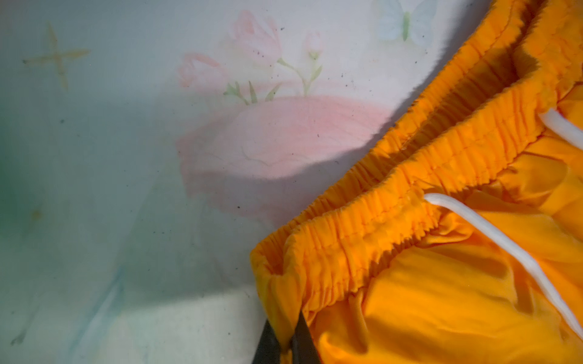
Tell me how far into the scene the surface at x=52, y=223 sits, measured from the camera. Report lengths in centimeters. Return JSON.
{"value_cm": 10.2}
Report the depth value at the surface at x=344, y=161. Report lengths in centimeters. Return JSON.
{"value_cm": 12.1}
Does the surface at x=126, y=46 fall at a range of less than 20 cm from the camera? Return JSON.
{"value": true}
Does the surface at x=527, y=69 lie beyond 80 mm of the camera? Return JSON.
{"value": true}
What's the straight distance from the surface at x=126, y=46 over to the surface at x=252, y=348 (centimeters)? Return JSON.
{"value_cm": 16.6}
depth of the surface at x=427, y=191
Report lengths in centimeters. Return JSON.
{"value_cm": 12.1}
